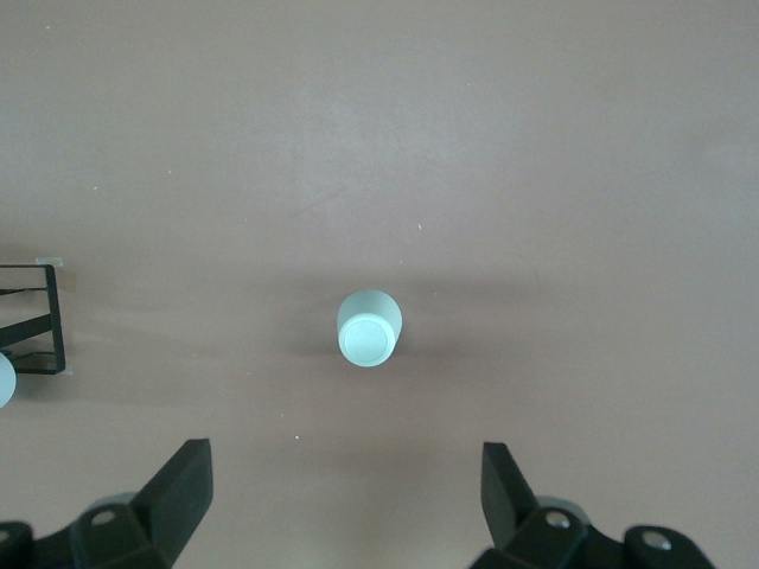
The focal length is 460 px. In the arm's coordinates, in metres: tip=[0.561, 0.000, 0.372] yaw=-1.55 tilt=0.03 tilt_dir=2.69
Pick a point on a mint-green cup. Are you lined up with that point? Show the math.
Mint-green cup: pixel (370, 320)
Where the gripper would land: (374, 292)
Error right in the image: about -0.002 m
Error up in the image: about -0.017 m
Image right, in the arm's axes = (cos(yaw), sin(yaw)) = (cos(-1.55), sin(-1.55)) = (0.021, -1.000)
Image up, in the arm's axes = (-sin(yaw), cos(yaw)) = (1.000, 0.021)
Move = error right * image right + error up * image up = -0.002 * (0.021, -1.000) + (-0.017) * (1.000, 0.021) = (-0.017, 0.002) m
Target = tip + move = (0.561, 0.000) + (-0.017, 0.002) = (0.544, 0.002) m
Length of the move = sqrt((-0.017)^2 + 0.002^2) = 0.017 m
Lined up (within 0.02 m)? 0.017 < 0.02, so yes
